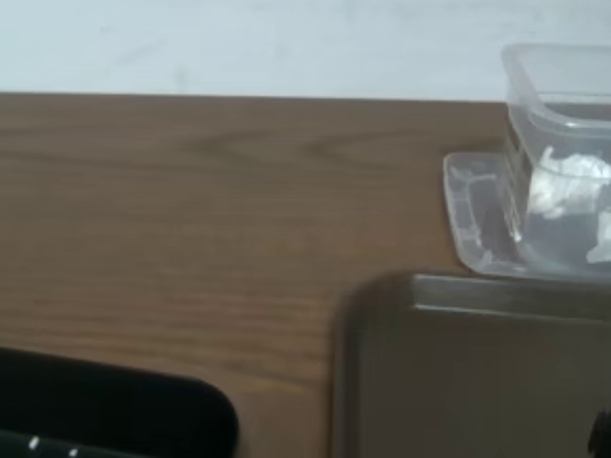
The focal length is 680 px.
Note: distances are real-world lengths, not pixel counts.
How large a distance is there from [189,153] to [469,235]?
21.7cm

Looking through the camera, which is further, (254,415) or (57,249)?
(57,249)

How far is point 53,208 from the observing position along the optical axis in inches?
17.47

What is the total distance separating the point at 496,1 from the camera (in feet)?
1.904

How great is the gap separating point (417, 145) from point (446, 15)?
0.413ft

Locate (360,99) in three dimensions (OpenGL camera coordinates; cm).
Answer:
(5.0, 11.9, -62.2)

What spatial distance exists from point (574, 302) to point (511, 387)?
80mm

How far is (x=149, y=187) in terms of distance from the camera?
471 mm

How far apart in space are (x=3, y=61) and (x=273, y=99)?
0.244 m

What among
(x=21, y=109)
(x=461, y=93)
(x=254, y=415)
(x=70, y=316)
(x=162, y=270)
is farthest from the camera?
(x=461, y=93)

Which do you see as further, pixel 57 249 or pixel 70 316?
pixel 57 249

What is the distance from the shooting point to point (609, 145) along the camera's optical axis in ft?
1.183

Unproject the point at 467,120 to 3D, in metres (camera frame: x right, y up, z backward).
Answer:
(0.140, 0.095, -0.593)

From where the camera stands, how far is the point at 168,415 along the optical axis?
0.274 m

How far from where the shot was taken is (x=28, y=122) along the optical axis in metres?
0.549

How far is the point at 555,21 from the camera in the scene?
59.2 centimetres

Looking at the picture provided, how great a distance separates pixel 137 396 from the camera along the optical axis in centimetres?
27.2

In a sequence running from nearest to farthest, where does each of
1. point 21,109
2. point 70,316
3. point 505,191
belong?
point 70,316 < point 505,191 < point 21,109

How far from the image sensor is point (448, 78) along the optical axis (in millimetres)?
616

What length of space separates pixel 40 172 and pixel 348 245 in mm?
230

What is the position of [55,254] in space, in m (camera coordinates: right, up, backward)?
(-0.150, -0.015, -0.402)

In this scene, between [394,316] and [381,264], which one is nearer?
[394,316]

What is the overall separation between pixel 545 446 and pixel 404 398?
0.063 metres
